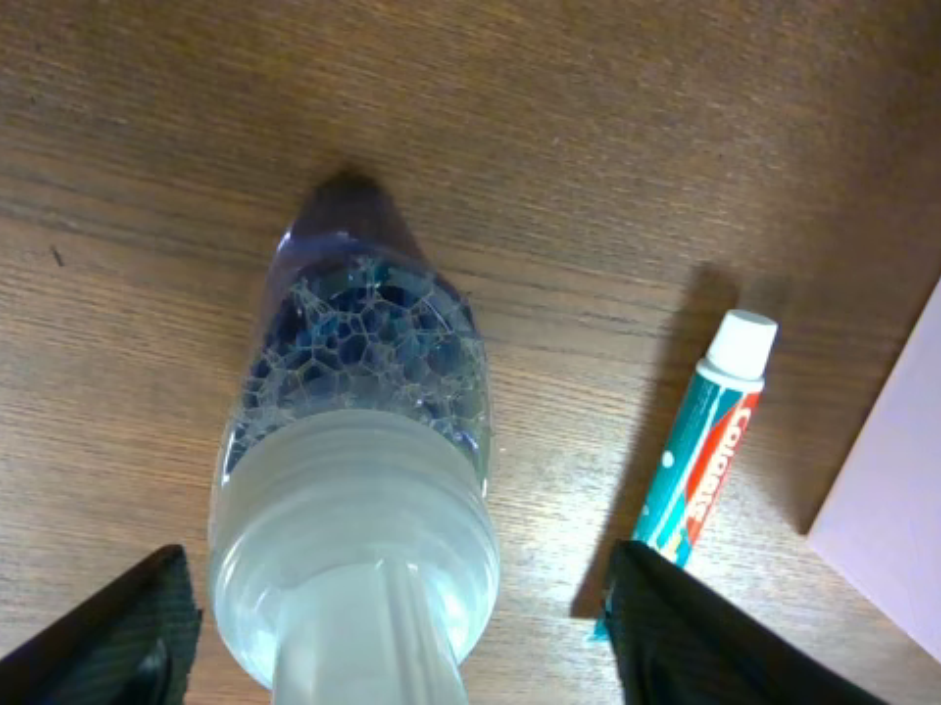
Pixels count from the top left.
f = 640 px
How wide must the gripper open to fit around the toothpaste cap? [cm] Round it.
2 cm
